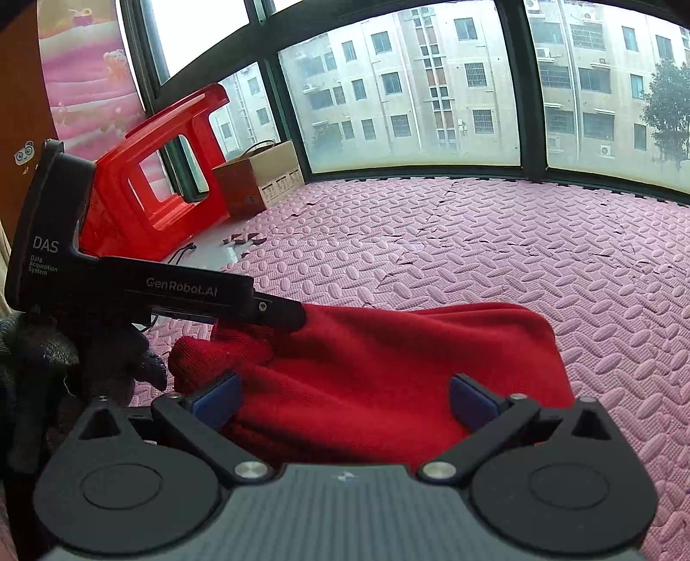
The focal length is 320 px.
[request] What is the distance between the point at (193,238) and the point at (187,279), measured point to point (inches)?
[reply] 26.8 inches.
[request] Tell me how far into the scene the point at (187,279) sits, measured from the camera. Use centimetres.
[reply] 12.7 centimetres.
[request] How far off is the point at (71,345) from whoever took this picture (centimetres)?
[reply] 11.4 centimetres.
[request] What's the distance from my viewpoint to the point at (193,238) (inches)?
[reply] 28.4 inches.
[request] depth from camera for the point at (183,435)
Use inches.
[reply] 2.5 inches.
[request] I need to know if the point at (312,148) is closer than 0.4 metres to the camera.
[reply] No.
